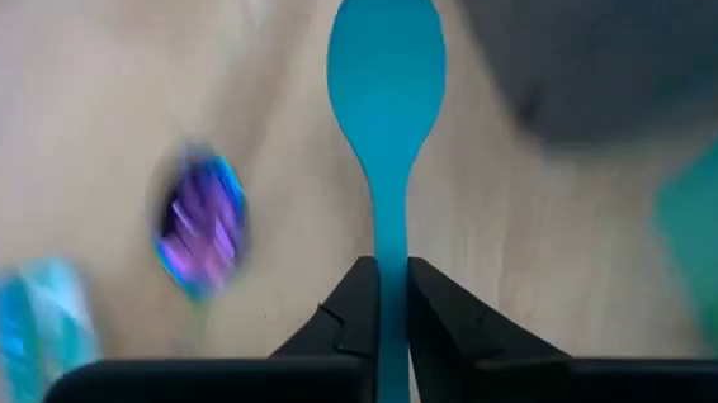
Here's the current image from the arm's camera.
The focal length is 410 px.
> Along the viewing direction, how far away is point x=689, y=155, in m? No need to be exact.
Roughly 0.17 meters from the viewpoint.
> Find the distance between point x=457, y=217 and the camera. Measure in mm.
About 147 millimeters from the camera.
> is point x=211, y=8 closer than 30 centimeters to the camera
Yes
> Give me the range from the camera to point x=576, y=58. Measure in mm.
It's 182 millimeters away.
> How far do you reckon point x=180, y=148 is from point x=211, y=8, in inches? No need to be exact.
Somewhere around 3 inches.
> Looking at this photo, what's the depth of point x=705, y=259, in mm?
Close to 148 millimeters.
